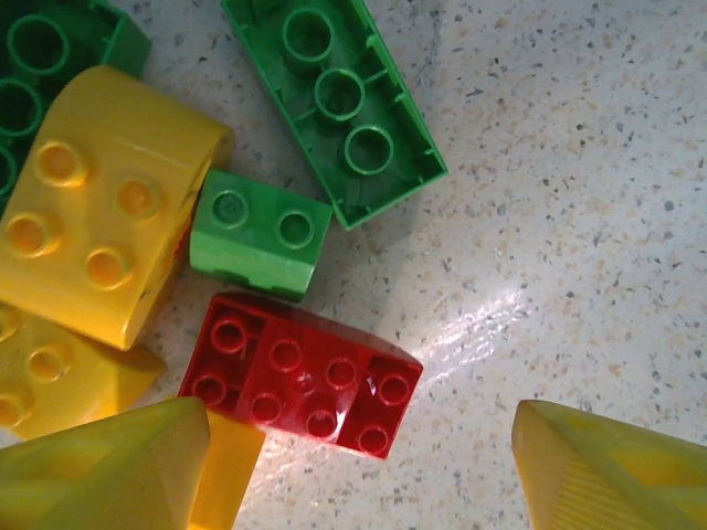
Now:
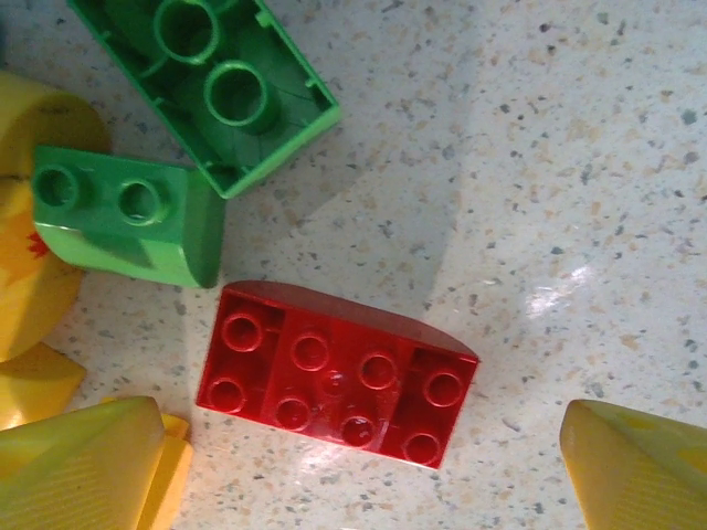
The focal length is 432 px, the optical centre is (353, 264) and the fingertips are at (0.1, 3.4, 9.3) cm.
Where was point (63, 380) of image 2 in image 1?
[147, 372]
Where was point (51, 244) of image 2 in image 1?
[193, 251]
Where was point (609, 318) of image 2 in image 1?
[601, 350]
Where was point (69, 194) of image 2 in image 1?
[238, 215]
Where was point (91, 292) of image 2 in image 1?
[184, 293]
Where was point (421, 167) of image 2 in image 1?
[479, 218]
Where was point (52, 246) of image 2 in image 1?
[192, 252]
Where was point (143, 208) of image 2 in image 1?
[290, 232]
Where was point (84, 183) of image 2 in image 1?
[252, 207]
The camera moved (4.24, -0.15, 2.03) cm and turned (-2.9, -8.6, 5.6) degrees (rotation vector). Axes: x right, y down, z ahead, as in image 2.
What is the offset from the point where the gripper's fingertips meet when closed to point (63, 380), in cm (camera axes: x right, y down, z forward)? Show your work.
Same point in image 1: (147, 372)
Lens distortion: small
With the camera's turn undone = (147, 372) rotated by (2.9, 8.6, -5.6) degrees = (233, 359)
Disparity in x = 233 - 63 = 170 px
Pixels from centre = 233 - 353 = -120 px
Depth = (focal length × move right - pixels from centre × move ahead) / disparity = (432 × 4.24 - (-120) × 2.03) / 170 = (1831.68 - (-243.6)) / 170 = 2075.28 / 170 = 12.2 cm
Right of the camera = (x - centre x) × depth / focal length = (63 - 353) × 12.2 / 432 = -8.2 cm
Down from the camera = (y - centre y) × depth / focal length = (380 - 264) × 12.2 / 432 = 3.3 cm
Offset = (right, down, depth) - fingertips = (-8.2, 3.3, 12.2) - (0.1, 3.4, 9.3) = (-8.3, -0.1, 2.9) cm
Would the fingertips close on that exact spot? no
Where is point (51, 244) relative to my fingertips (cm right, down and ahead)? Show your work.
Same point in image 1: (193, 251)
Lens distortion: small
With the camera's turn undone = (193, 251) rotated by (2.9, 8.6, -5.6) degrees = (262, 242)
Disparity in x = 262 - 51 = 211 px
Pixels from centre = 262 - 353 = -91 px
Depth = (focal length × move right - pixels from centre × move ahead) / disparity = (432 × 4.24 - (-91) × 2.03) / 211 = (1831.68 - (-184.73)) / 211 = 2016.41 / 211 = 9.6 cm
Right of the camera = (x - centre x) × depth / focal length = (51 - 353) × 9.6 / 432 = -6.7 cm
Down from the camera = (y - centre y) × depth / focal length = (244 - 264) × 9.6 / 432 = -0.4 cm
Offset = (right, down, depth) - fingertips = (-6.7, -0.4, 9.6) - (0.1, 3.4, 9.3) = (-6.8, -3.8, 0.3) cm
Would the fingertips close on that exact spot? no
